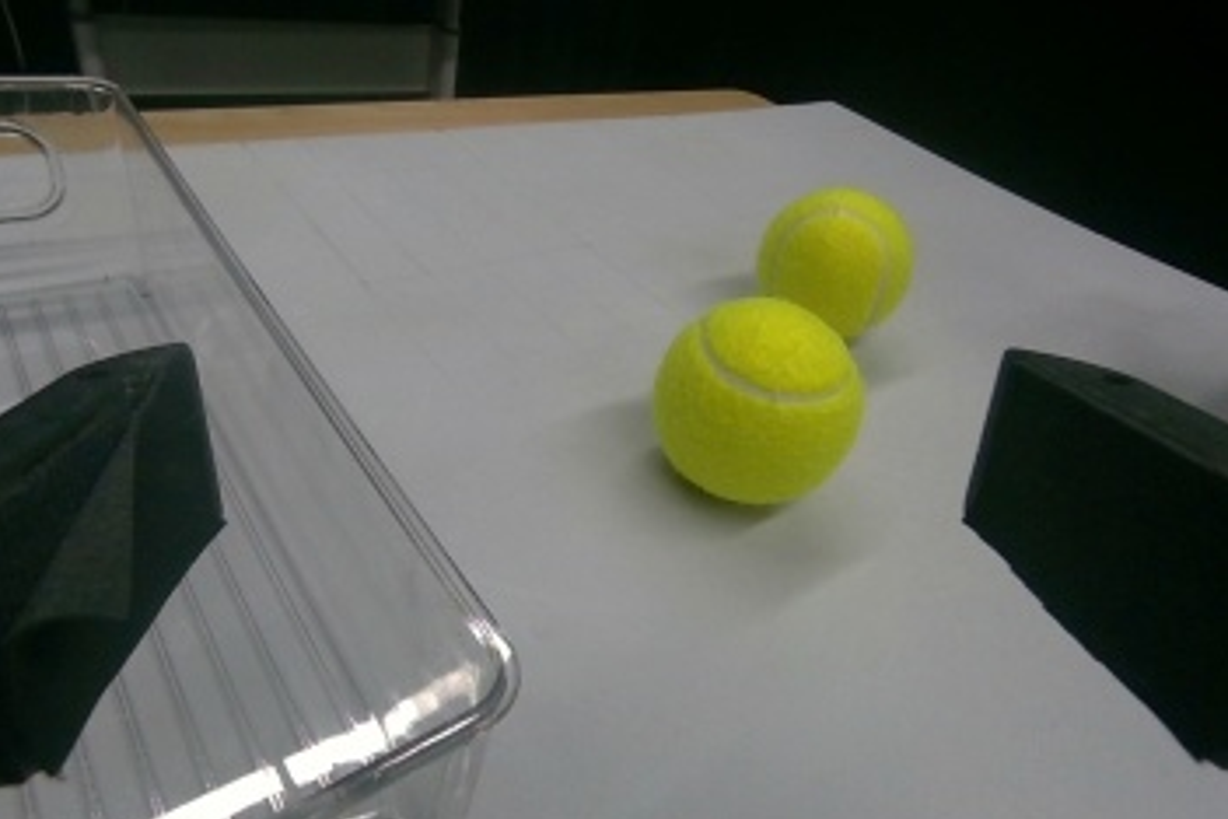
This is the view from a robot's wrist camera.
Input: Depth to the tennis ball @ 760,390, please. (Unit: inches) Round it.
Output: around 9 inches
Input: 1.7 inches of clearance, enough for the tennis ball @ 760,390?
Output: no
